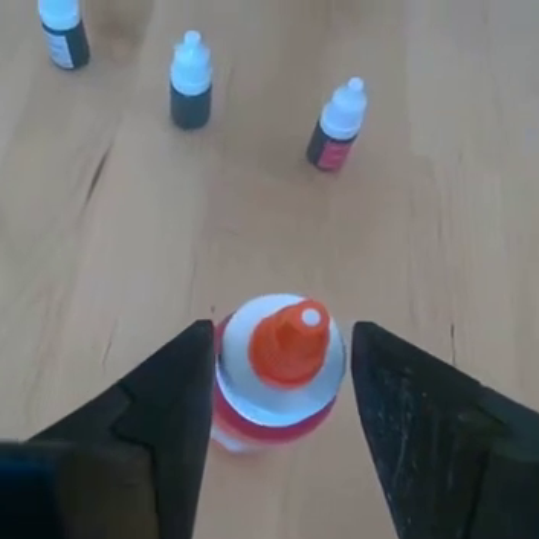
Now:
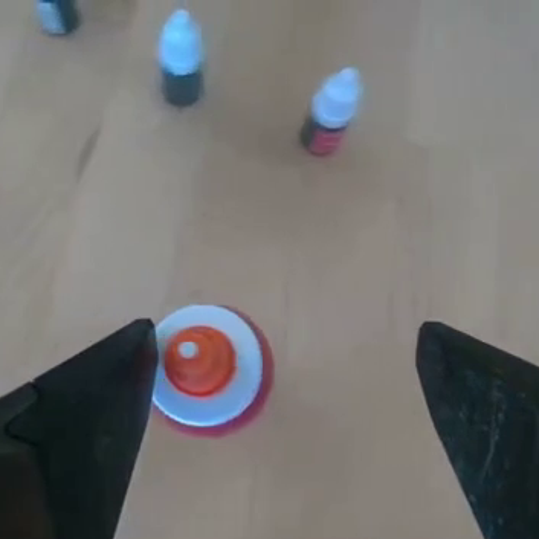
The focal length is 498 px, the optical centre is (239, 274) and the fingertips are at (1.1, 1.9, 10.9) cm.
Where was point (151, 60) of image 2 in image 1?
[161, 85]
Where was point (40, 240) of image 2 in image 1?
[51, 259]
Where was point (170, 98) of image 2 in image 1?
[179, 122]
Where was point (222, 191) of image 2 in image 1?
[234, 206]
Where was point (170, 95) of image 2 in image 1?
[179, 118]
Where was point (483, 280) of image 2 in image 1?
[497, 281]
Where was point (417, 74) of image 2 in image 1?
[415, 91]
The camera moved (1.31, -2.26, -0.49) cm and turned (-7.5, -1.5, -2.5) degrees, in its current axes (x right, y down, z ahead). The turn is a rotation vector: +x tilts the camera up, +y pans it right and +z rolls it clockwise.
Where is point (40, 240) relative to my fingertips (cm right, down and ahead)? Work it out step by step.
Same point in image 1: (51, 259)
Lens distortion: small
With the camera's turn undone = (51, 259) rotated by (7.5, 1.5, 2.5) degrees = (66, 186)
Shift in y = 186 − 240 = -54 px
Pixels from centre = 186 − 274 = -88 px
Depth = (focal length × move down − pixels from centre × move ahead) ÷ shift = (498 × (-2.26) − (-88) × (-0.49)) ÷ (-54) = (-1125.48 − 43.12) ÷ (-54) = -1168.6 ÷ (-54) = 21.6 cm
Right of the camera = (x − centre x) × depth ÷ focal length = (40 − 239) × 21.6 ÷ 498 = -8.6 cm
Down from the camera = (y − centre y) × depth ÷ focal length = (240 − 274) × 21.6 ÷ 498 = -1.5 cm
Offset = (right, down, depth) − fingertips = (-8.6, -1.5, 21.6) − (1.1, 1.9, 10.9) = (-9.7, -3.4, 10.7) cm
Between the fingers? no
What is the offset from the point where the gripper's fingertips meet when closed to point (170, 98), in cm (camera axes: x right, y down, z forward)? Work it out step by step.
Same point in image 1: (179, 122)
Lens distortion: small
With the camera's turn undone = (179, 122) rotated by (7.5, 1.5, 2.5) degrees = (198, 46)
Shift in y = 46 − 98 = -52 px
Pixels from centre = 46 − 274 = -228 px
Depth = (focal length × move down − pixels from centre × move ahead) ÷ shift = (498 × (-2.26) − (-228) × (-0.49)) ÷ (-52) = (-1125.48 − 111.72) ÷ (-52) = -1237.2 ÷ (-52) = 23.8 cm
Right of the camera = (x − centre x) × depth ÷ focal length = (170 − 239) × 23.8 ÷ 498 = -3.3 cm
Down from the camera = (y − centre y) × depth ÷ focal length = (98 − 274) × 23.8 ÷ 498 = -8.4 cm
Offset = (right, down, depth) − fingertips = (-3.3, -8.4, 23.8) − (1.1, 1.9, 10.9) = (-4.4, -10.3, 12.9) cm
Between the fingers? no
